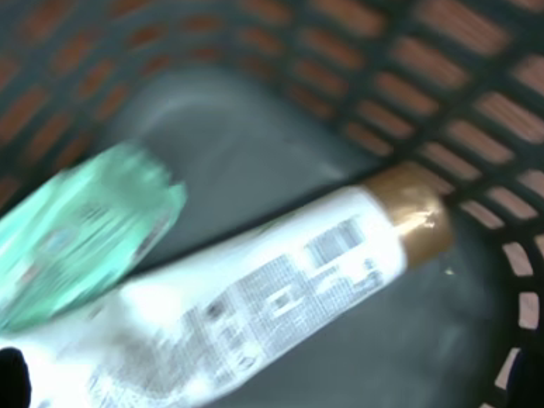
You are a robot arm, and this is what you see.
**find the forward offset of the green packet seen at column 56, row 252 from the fingertips along the approach axis**
~10.3 centimeters

**Say whether the arm needs to shift left or right to align with the green packet seen at column 56, row 252.**
left

